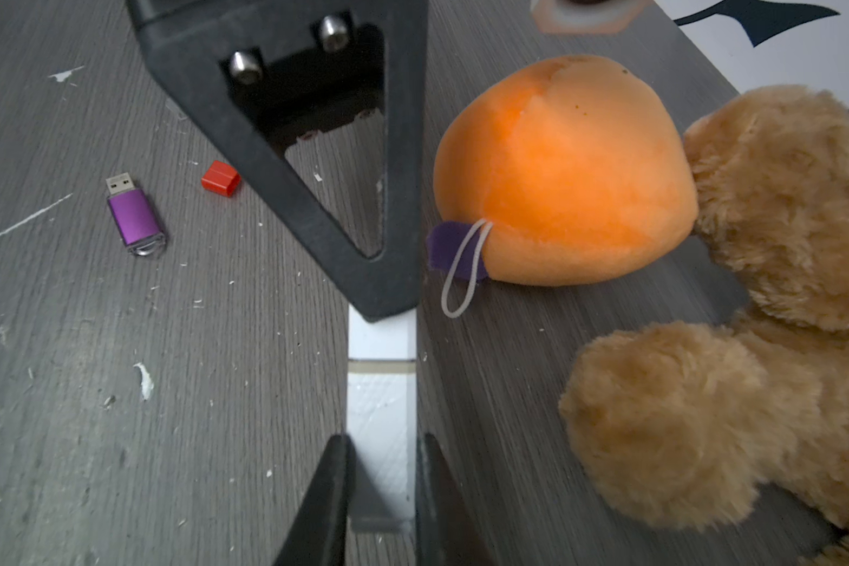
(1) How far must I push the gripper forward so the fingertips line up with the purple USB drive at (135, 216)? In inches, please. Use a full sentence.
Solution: To be level with the purple USB drive at (135, 216), the gripper must still advance 4.4 inches.
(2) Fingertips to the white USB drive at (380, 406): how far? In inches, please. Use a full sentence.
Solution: The distance from the fingertips to the white USB drive at (380, 406) is 0.6 inches.
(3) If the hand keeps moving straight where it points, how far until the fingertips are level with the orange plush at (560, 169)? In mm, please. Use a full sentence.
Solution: The axial distance from the jaws to the orange plush at (560, 169) is 79 millimeters.
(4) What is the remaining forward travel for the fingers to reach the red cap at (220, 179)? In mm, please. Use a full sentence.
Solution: Looking down the gripper's axis, the fingertips are behind the red cap at (220, 179) by 139 millimeters.
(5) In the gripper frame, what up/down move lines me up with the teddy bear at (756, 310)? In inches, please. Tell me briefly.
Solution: Go 1.0 inches down.
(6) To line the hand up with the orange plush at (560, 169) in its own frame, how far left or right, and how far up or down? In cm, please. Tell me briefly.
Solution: Go 6.8 centimeters right and 4.8 centimeters up.
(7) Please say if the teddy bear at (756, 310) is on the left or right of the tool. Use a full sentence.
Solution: The teddy bear at (756, 310) is positioned to the gripper's right.
